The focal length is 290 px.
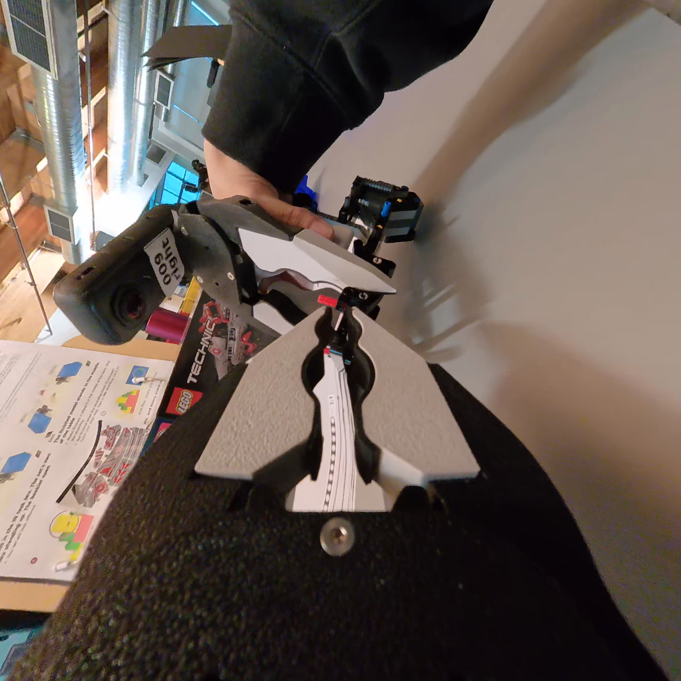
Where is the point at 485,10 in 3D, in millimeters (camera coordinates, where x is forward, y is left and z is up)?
(167, -85, 193)

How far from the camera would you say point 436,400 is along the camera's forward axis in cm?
8.3

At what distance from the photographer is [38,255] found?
4906mm

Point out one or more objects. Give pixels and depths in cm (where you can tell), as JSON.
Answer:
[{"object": "printed sheet", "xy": [73, 424], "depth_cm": 40.5}, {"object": "red pin", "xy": [326, 299]}]

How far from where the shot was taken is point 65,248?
4.74 meters

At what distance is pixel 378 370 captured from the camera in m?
0.09

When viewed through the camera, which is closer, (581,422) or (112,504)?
(112,504)

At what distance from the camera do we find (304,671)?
3.7cm

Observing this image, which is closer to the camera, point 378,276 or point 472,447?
point 472,447

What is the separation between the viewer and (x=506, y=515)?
0.06m

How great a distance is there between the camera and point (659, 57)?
0.15 metres

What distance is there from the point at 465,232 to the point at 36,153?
19.695 feet

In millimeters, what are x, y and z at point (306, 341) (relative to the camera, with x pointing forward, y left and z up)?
(108, 13, 0)

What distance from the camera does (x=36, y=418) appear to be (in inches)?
15.82

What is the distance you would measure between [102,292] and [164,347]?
364mm

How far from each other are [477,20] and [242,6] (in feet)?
0.45

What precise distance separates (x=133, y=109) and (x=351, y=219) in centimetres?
696.9

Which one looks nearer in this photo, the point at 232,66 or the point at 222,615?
the point at 222,615
